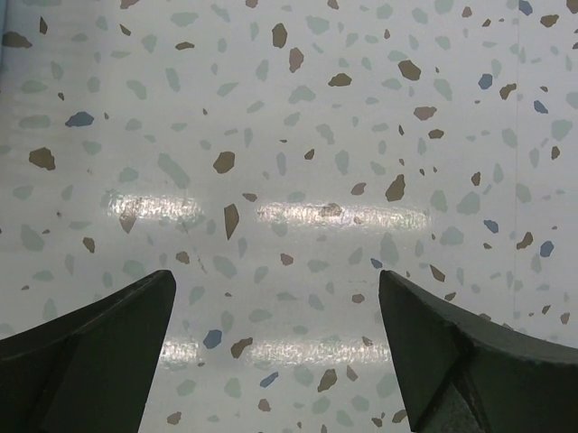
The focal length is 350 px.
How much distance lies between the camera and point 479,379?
0.233ft

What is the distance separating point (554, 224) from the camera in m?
0.310

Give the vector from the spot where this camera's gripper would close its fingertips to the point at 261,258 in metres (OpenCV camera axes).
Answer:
(-0.018, 0.006, 0.125)

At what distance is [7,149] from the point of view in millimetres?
251

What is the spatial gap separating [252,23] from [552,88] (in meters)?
0.272

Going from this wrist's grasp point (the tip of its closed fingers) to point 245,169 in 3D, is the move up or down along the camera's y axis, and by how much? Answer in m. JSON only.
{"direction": "up", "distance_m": 0.064}

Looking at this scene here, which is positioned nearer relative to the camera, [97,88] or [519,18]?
[97,88]

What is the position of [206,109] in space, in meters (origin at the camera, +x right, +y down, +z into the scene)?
(-0.069, -0.085, 0.272)

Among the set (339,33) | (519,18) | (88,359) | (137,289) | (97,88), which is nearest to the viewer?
(88,359)

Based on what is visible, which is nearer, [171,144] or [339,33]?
[171,144]

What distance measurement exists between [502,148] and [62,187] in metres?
0.358

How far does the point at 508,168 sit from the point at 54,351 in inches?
13.43

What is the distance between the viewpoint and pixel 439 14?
0.993ft

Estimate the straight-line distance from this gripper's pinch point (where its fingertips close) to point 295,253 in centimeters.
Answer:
12.9

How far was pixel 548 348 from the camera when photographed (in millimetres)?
73

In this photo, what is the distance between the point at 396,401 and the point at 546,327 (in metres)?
0.150

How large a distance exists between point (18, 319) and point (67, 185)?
101 mm

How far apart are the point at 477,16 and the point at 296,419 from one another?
37.3 centimetres

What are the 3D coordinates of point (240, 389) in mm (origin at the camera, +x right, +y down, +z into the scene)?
(-41, 130, 267)

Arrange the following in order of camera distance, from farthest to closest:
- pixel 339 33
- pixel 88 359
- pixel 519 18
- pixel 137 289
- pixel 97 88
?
pixel 519 18 → pixel 339 33 → pixel 97 88 → pixel 137 289 → pixel 88 359

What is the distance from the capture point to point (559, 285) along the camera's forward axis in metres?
0.309

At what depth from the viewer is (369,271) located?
28.5cm

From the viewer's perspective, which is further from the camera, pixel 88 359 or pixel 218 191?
pixel 218 191

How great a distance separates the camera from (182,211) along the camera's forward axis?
0.267 meters

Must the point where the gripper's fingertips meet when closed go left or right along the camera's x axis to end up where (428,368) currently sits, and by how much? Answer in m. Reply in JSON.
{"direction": "right", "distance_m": 0.045}

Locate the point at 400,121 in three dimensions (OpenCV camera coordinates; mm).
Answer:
(88, -82, 294)

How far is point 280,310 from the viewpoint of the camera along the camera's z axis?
274mm
